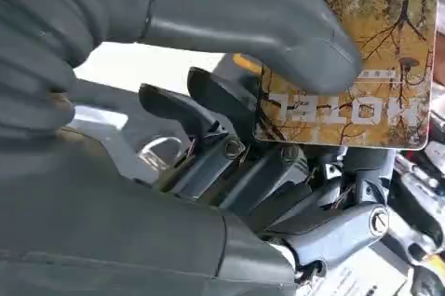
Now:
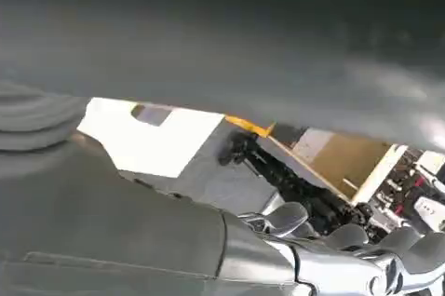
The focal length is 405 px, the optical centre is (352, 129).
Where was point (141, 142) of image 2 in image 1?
[153, 65]
